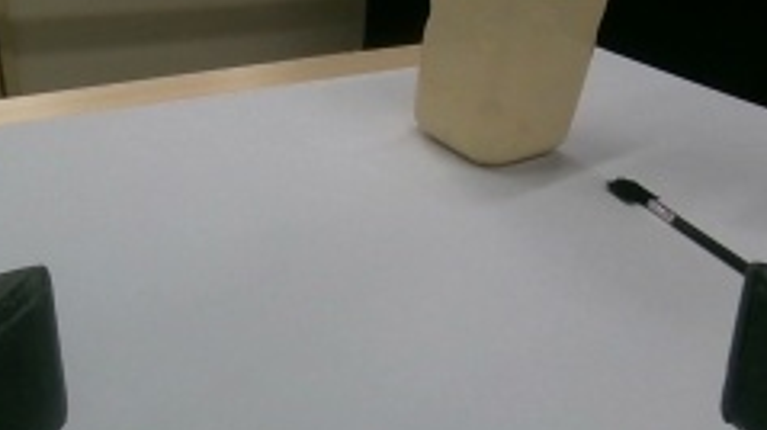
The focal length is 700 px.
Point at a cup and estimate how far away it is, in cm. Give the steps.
Location: (508, 56)
Endpoints: (421, 45), (586, 73)
Apparent size = √((586 − 421)² + (73 − 45)²) = 167 px
Physical size ≈ 10.0 cm
Depth = focal length × physical size ÷ apparent size = 700 × 10.0 ÷ 167 = 41.9 cm
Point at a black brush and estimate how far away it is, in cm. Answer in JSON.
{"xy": [681, 226], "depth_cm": 38.7}
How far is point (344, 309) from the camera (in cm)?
29.7
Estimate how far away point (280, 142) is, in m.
0.43
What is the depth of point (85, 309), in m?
0.28
